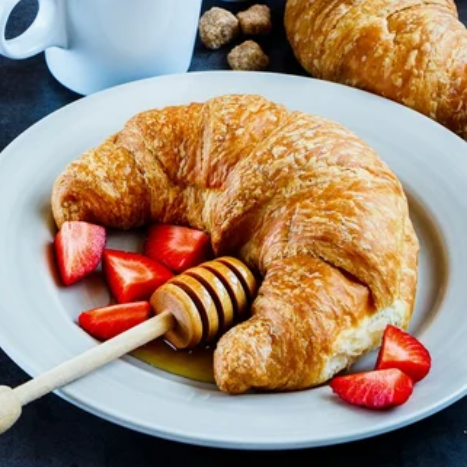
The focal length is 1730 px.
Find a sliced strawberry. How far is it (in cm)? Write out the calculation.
Position in the image: (374, 389)
Endpoints: (330, 387), (412, 387)
Size in the image = 412 − 330 = 82 px
True size ≈ 3.1 cm
Distance = focal length × true size / size in the image = 1730 × 3.1 / 82 = 65.4 cm
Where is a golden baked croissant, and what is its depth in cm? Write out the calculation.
Position in the image: (266, 224)
Endpoints: (124, 128), (406, 323)
Size in the image = √((406 − 124)² + (323 − 128)²) = 343 px
True size ≈ 14.2 cm
Distance = focal length × true size / size in the image = 1730 × 14.2 / 343 = 71.6 cm
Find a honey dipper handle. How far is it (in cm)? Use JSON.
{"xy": [10, 400], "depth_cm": 65.2}
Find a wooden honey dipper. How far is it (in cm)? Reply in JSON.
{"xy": [173, 319], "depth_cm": 69.9}
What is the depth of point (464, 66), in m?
0.797
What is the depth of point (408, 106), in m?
0.805
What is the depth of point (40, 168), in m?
0.779
